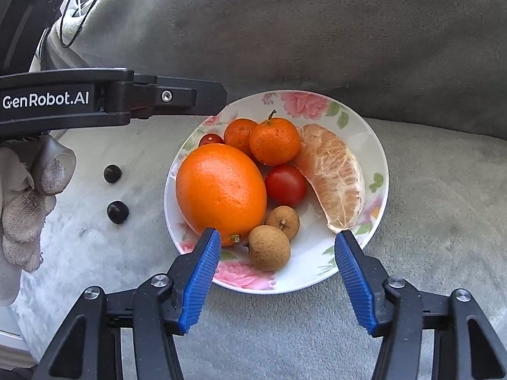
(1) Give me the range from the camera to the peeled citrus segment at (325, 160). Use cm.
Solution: Around 16.6 cm
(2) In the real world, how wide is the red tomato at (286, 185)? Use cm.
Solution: Around 3.1 cm
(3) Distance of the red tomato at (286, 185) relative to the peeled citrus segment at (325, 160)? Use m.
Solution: Around 0.033 m
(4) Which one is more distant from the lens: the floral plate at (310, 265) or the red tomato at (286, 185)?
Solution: The red tomato
